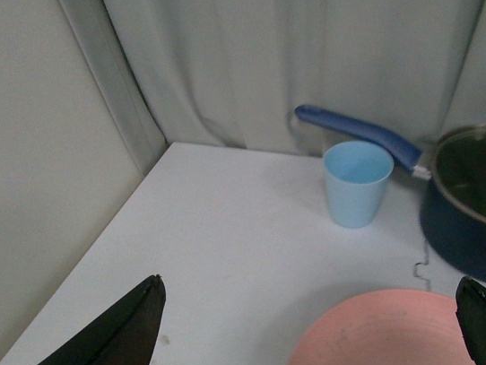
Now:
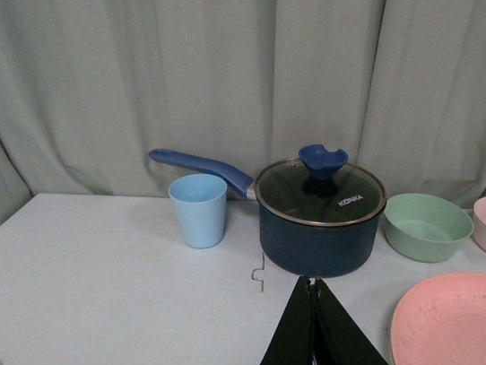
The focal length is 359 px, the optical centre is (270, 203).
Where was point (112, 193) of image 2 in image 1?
[246, 147]
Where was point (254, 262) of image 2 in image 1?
[415, 253]
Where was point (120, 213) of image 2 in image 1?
[257, 173]
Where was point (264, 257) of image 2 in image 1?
[428, 249]
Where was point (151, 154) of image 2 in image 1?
[297, 112]
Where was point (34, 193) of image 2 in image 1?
[169, 141]
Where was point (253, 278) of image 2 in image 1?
[416, 275]
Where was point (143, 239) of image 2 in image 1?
[286, 209]
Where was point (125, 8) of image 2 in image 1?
out of view
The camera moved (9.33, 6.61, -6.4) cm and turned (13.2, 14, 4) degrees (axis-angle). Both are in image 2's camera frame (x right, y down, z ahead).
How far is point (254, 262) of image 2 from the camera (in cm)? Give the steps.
In image 1: (415, 253)
Lens distortion: small
Without the rotation = (415, 253) rotated by (-13.2, -14, -4) degrees = (331, 328)
Disparity in x = 331 − 254 = 77 px
Pixels from centre = 331 − 270 = 61 px
Depth = (focal length × move right − pixels from centre × move ahead) / disparity = (359 × 9.33 − 61 × (-6.4)) / 77 = (3349.47 − (-390.4)) / 77 = 3739.87 / 77 = 48.6 cm
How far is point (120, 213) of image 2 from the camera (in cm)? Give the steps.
In image 1: (257, 173)
Lens distortion: small
Without the rotation = (257, 173) rotated by (-13.2, -14, -4) degrees = (167, 261)
Disparity in y = 261 − 213 = 48 px
Pixels from centre = 261 − 203 = 58 px
Depth = (focal length × move down − pixels from centre × move ahead) / disparity = (359 × 6.61 − 58 × (-6.4)) / 48 = (2372.99 − (-371.2)) / 48 = 2744.19 / 48 = 57.2 cm
